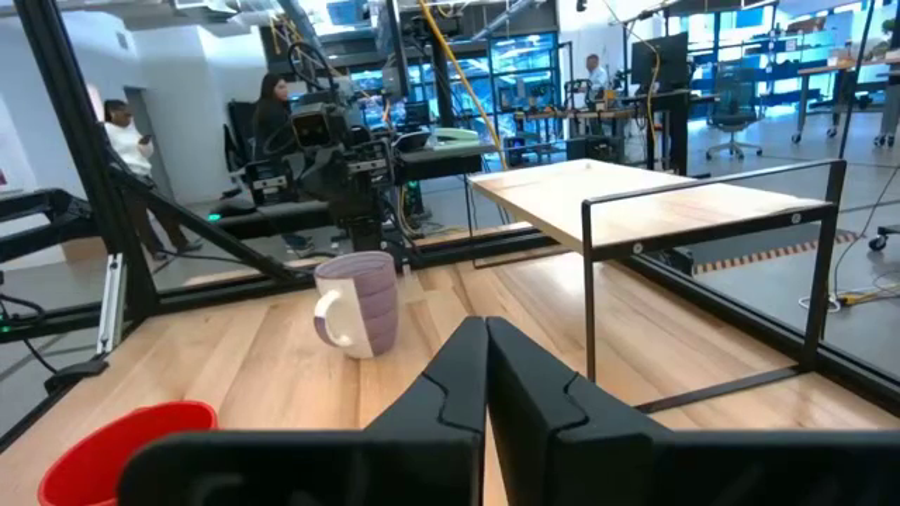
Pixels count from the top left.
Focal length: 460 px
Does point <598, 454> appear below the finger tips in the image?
Yes.
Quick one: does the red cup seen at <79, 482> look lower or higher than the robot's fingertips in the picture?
Lower.
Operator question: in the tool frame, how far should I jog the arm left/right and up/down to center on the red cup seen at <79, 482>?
Left 22.2 cm / down 15.9 cm.
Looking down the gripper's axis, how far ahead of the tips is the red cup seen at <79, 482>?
10.2 cm.
